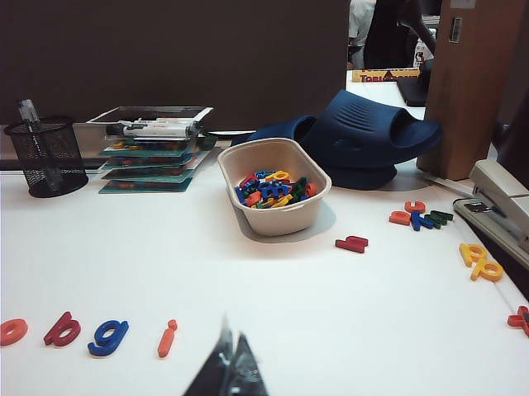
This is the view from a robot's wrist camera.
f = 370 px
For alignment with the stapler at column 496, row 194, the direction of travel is right.
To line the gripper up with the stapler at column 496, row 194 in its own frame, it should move 239 mm right and 121 mm down.
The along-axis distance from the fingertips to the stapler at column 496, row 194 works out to 279 mm.
